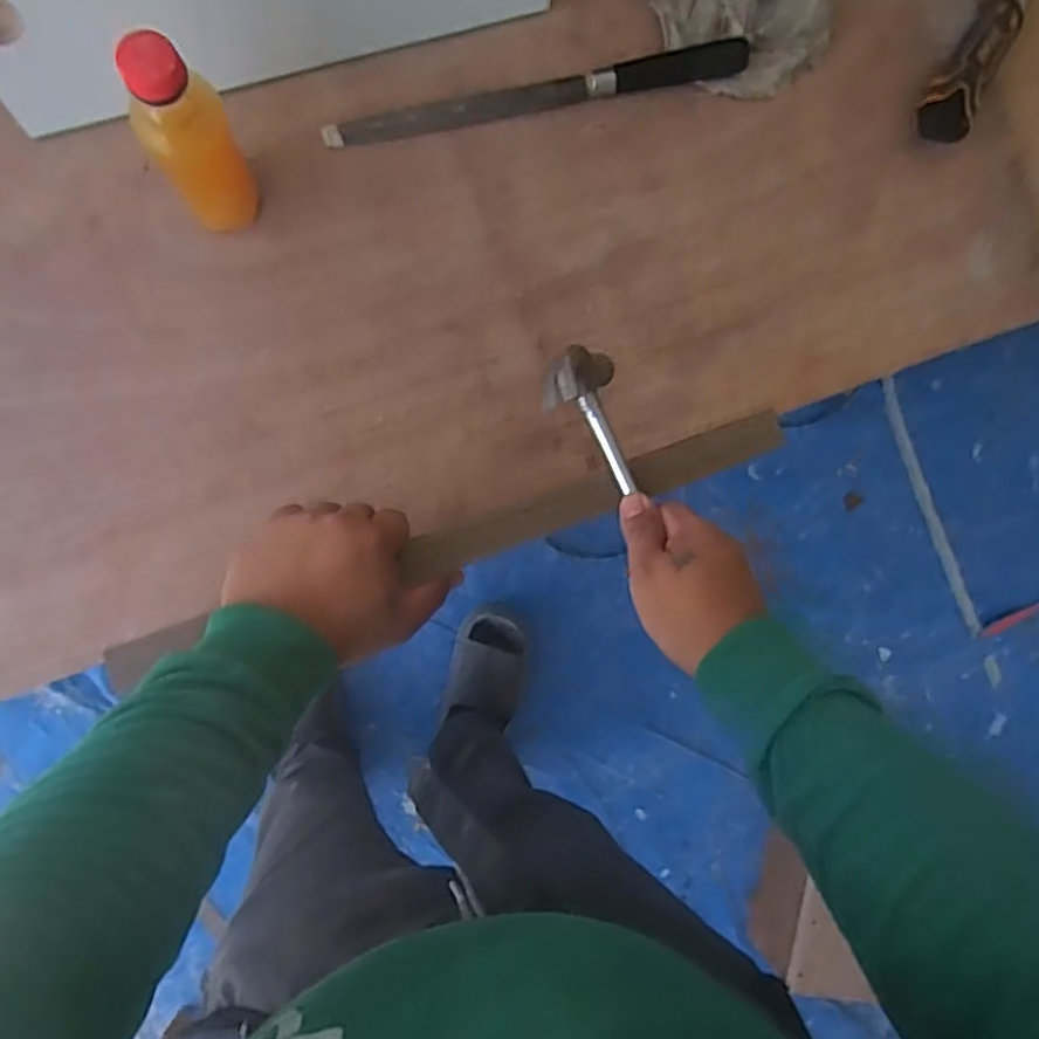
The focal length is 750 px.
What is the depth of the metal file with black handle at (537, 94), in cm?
57.1
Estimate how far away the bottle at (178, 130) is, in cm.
45.6
